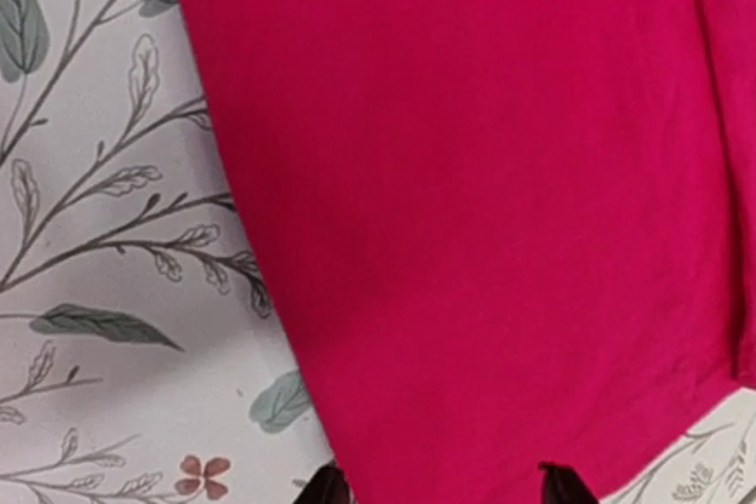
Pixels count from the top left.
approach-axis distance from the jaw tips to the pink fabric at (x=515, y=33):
0.087 m
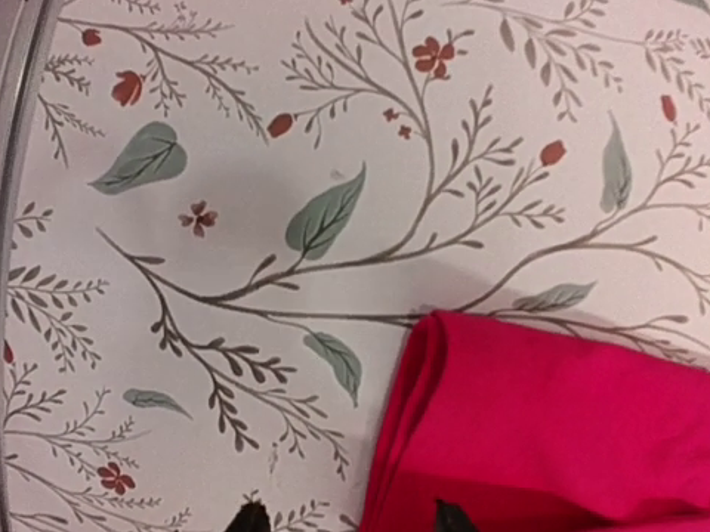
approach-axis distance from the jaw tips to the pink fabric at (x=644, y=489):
0.042 m
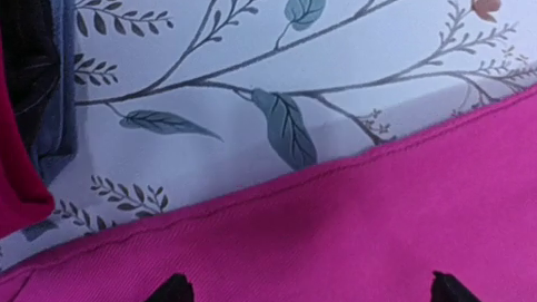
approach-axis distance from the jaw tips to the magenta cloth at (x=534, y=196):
0.048 m
